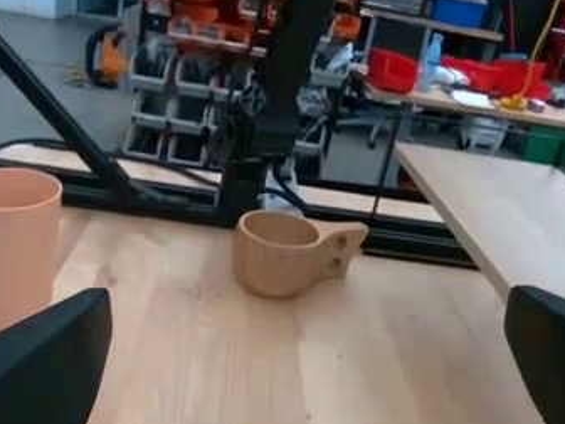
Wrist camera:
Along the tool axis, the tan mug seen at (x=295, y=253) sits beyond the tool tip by 0.39 meters.
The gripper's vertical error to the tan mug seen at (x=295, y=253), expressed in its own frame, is 0.16 meters down.
